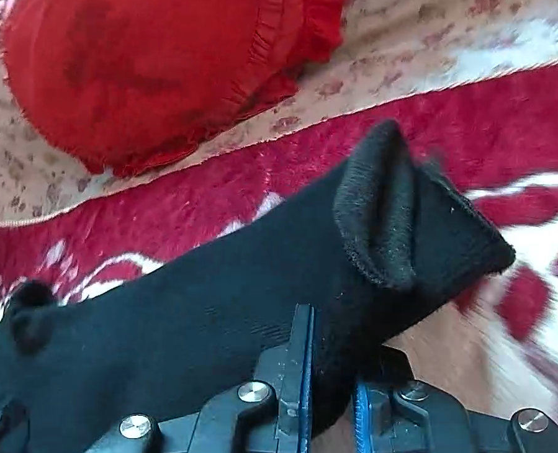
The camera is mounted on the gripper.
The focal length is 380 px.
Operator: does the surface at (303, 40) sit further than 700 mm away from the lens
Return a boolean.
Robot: false
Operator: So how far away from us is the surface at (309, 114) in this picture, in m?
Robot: 0.320 m
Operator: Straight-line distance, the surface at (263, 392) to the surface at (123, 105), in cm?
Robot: 35.9 cm
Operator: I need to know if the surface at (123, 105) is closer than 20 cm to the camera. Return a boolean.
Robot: false
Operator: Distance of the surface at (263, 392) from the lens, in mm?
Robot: 76 mm
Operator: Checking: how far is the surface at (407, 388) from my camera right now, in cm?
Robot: 7.7 cm
